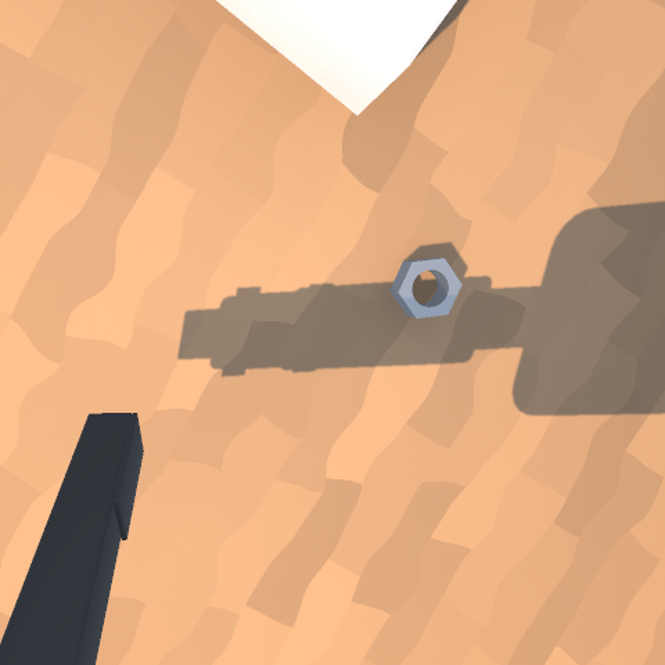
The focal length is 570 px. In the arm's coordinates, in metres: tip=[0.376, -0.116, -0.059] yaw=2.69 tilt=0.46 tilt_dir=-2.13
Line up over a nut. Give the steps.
Nut: pixel (442, 290)
Where the gripper would land: (374, 387)
Offset right in the image ~ 0.015 m
Offset up in the image ~ 0.023 m
Image right, in the arm's axes = (cos(yaw), sin(yaw)) = (cos(2.69), sin(2.69)) = (-0.900, 0.436)
Image up, in the arm's axes = (-sin(yaw), cos(yaw)) = (-0.436, -0.900)
Move = offset right * image right + offset up * image up = 0.015 * (-0.900, 0.436) + 0.023 * (-0.436, -0.900) = (-0.024, -0.014) m
New position = tip + move = (0.376, -0.116) + (-0.024, -0.014) = (0.352, -0.130) m
Distance to move = sqrt((-0.024)**2 + (-0.014)**2) = 0.028 m
Lined up to begin with (within 0.02 m)? 0.028 >= 0.02, so no
